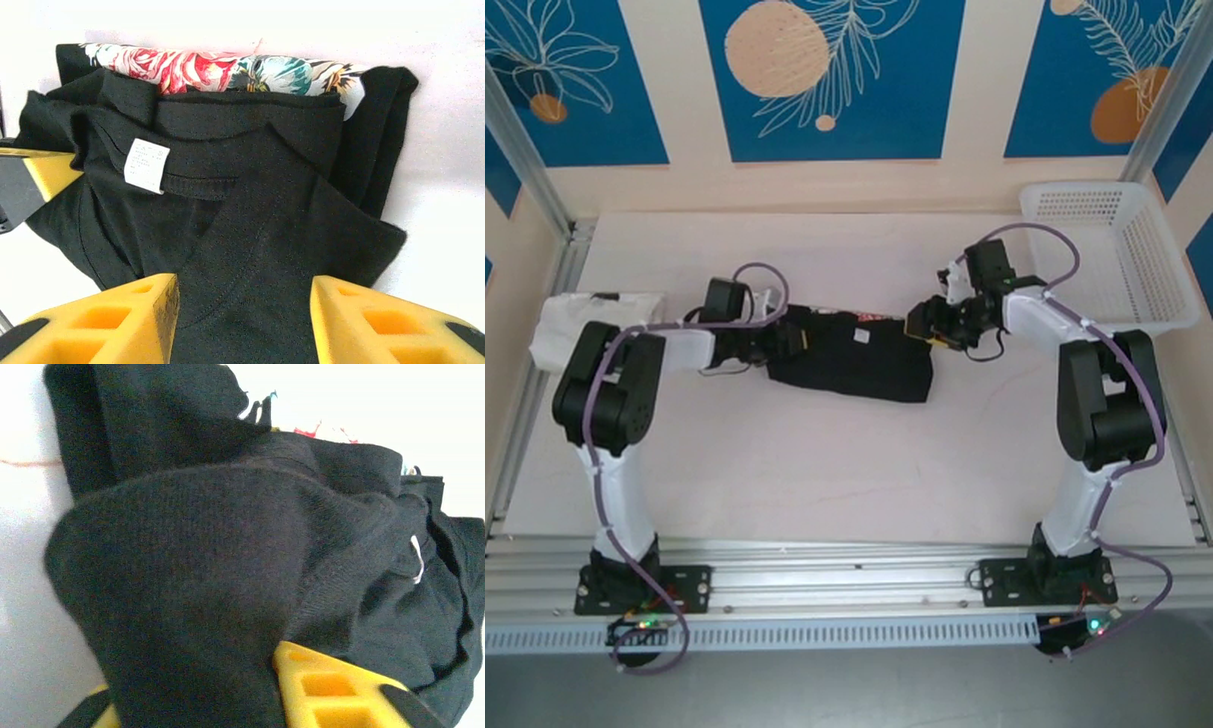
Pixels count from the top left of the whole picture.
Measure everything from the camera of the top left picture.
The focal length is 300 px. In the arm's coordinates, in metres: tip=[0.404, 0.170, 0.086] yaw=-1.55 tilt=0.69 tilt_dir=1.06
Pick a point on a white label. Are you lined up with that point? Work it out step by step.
White label: pixel (145, 164)
Spot straight below the gripper: (287, 260)
Error right in the picture ≈ -0.096 m
Error up in the picture ≈ 0.032 m
Picture right, in the arm's axes = (cos(yaw), sin(yaw)) = (cos(-1.55), sin(-1.55)) = (0.021, -1.000)
Picture up, in the arm's axes = (-sin(yaw), cos(yaw)) = (1.000, 0.021)
Move = error right * picture right + error up * picture up = -0.096 * (0.021, -1.000) + 0.032 * (1.000, 0.021) = (0.030, 0.097) m
Target = tip + move = (0.404, 0.170) + (0.030, 0.097) = (0.434, 0.267) m
Distance to move = sqrt(0.030^2 + 0.097^2) = 0.102 m
Lined up (within 0.02 m)? 0.102 >= 0.02, so no
